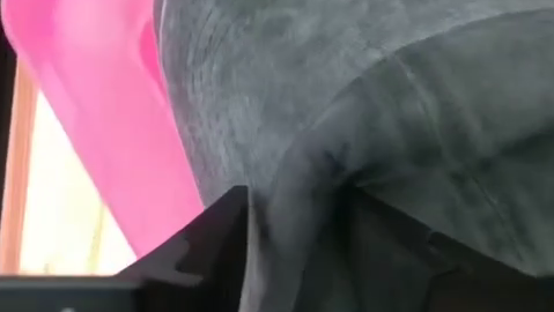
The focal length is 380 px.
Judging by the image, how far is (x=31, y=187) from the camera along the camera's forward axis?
196mm

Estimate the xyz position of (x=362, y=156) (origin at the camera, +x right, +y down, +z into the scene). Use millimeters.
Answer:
(20, 0, 91)

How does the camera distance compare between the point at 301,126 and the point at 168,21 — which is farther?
the point at 168,21

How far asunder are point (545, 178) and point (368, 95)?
0.165 ft

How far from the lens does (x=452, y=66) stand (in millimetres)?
90

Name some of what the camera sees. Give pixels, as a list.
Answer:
- pink tray [85,79]

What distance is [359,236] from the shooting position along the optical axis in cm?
8.9

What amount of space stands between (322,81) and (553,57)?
0.177 feet

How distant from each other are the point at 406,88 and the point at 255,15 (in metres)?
0.045

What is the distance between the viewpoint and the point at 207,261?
0.212ft

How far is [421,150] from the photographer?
9.2 centimetres

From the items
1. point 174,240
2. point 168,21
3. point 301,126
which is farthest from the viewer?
point 168,21

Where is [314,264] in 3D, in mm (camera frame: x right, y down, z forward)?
(10, 28, 99)

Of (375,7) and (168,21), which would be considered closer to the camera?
(375,7)

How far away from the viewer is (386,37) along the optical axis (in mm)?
91

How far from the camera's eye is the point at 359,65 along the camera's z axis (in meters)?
0.092

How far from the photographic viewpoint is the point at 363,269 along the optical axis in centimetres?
8.9

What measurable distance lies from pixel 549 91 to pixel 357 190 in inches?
1.99
